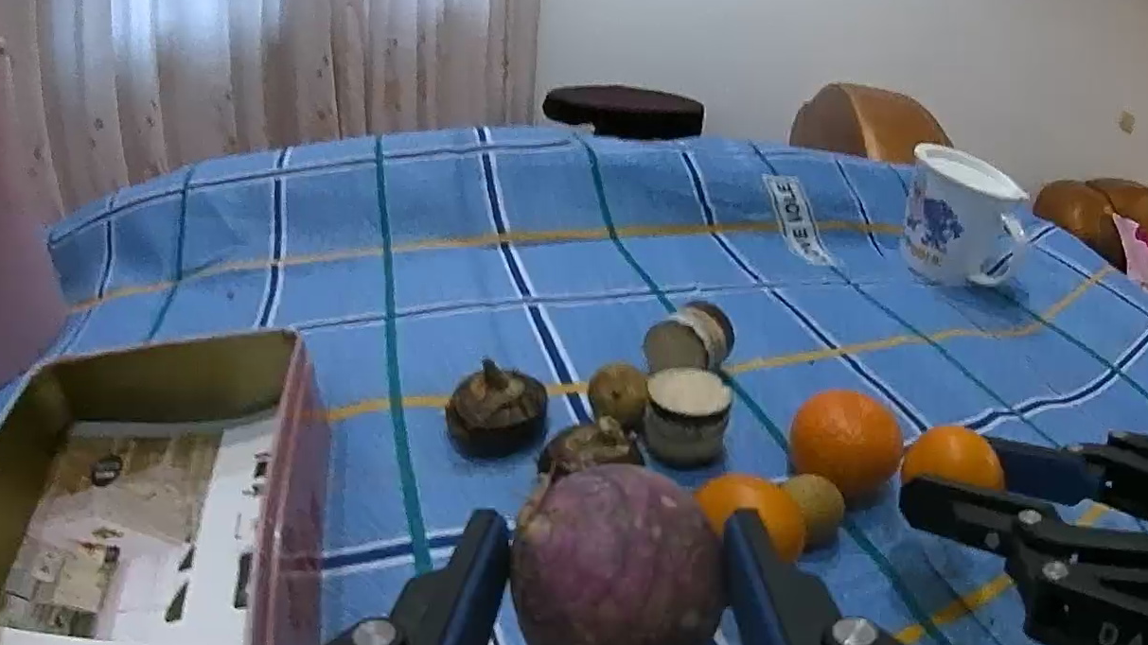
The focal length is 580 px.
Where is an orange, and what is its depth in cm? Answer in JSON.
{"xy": [728, 492], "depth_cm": 17.8}
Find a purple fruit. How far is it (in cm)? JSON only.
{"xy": [618, 590], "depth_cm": 9.8}
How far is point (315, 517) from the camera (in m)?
0.176
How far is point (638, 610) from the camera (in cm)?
9.7
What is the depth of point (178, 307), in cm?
28.6
